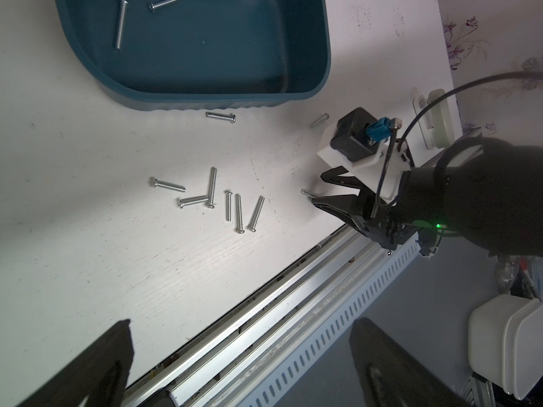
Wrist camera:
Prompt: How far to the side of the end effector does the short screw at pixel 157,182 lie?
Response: Seen from the wrist camera, the short screw at pixel 157,182 is offset from the fingertips by 8.9 centimeters left.

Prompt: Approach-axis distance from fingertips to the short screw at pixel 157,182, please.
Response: The approach-axis offset between the TCP and the short screw at pixel 157,182 is 15.1 centimeters.

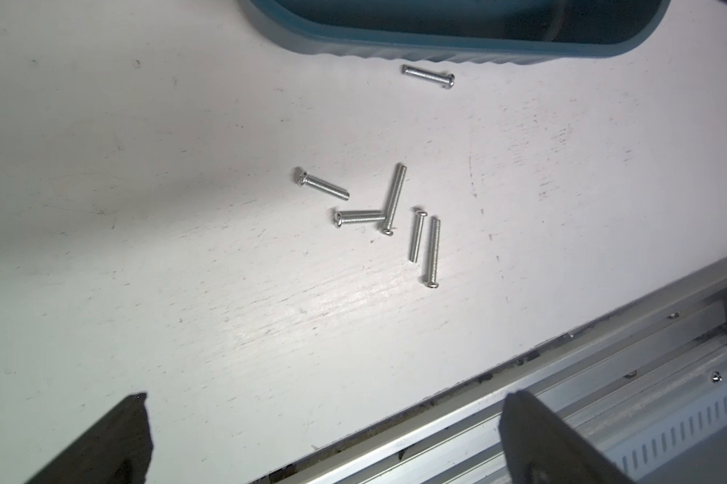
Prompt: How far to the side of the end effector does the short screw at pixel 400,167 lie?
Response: Seen from the wrist camera, the short screw at pixel 400,167 is offset from the fingertips by 4.4 centimeters right.

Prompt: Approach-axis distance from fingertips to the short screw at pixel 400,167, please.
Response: The approach-axis offset between the TCP and the short screw at pixel 400,167 is 15.7 centimeters.

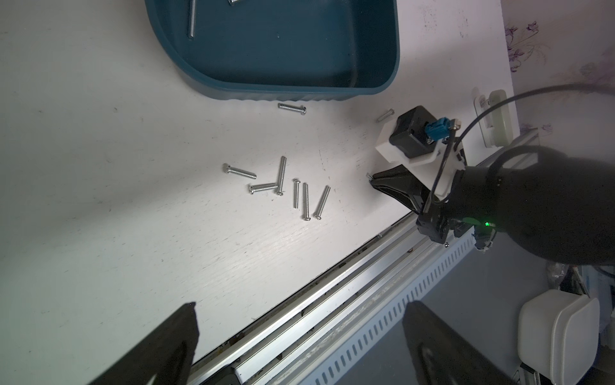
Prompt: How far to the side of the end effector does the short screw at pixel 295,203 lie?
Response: Seen from the wrist camera, the short screw at pixel 295,203 is offset from the fingertips by 1.0 centimeters left.

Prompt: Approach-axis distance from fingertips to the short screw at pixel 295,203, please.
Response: The approach-axis offset between the TCP and the short screw at pixel 295,203 is 16.9 centimeters.

